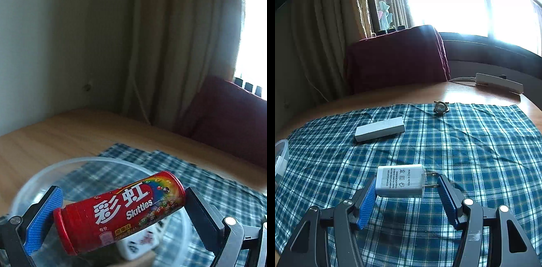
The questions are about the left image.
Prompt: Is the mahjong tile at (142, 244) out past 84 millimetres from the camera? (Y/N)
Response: Y.

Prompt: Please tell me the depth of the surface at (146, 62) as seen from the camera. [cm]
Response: 66.6 centimetres.

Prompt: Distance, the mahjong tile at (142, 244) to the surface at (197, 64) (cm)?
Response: 63.3 centimetres.

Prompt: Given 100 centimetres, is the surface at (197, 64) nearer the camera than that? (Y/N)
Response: Y.

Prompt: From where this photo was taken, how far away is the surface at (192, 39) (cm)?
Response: 52.7 centimetres.

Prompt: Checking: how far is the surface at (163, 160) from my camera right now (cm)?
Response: 35.1 centimetres.

